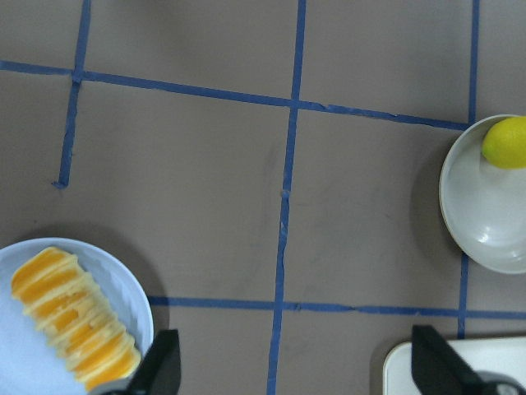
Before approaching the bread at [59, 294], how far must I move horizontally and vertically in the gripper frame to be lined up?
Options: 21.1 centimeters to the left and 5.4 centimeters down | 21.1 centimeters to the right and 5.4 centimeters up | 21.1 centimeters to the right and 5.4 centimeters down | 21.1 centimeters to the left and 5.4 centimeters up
21.1 centimeters to the left and 5.4 centimeters down
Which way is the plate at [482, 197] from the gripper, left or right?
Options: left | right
right
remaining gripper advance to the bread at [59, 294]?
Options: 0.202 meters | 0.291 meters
0.202 meters
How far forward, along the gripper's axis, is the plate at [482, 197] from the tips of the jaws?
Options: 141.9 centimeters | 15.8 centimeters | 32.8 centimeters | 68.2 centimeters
32.8 centimeters
